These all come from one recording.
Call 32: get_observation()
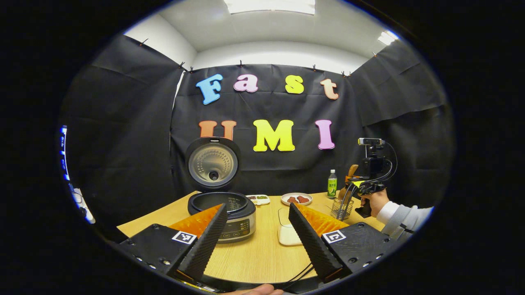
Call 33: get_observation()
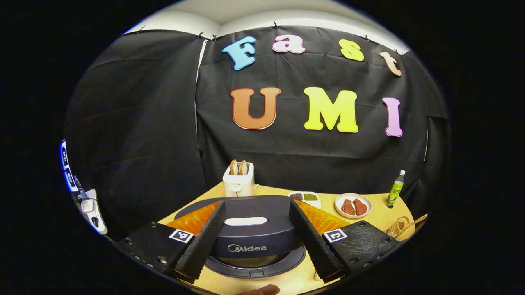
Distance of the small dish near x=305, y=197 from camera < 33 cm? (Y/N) N.
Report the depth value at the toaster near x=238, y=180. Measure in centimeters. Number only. 45.7
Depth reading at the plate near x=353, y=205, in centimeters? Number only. 41.7
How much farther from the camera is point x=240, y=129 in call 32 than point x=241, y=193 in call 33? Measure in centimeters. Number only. 55.1
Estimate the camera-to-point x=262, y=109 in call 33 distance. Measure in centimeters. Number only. 73.2
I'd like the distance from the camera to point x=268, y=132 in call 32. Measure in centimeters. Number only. 103.5
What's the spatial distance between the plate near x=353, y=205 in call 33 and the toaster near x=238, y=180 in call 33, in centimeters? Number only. 51.3
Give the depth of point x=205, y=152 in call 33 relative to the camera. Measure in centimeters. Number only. 86.9
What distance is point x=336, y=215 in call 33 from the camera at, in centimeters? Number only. 40.2
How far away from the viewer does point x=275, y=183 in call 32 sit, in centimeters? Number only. 99.5
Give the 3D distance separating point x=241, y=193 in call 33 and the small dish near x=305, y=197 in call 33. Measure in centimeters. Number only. 29.4
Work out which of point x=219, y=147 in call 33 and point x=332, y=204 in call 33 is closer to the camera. point x=332, y=204 in call 33
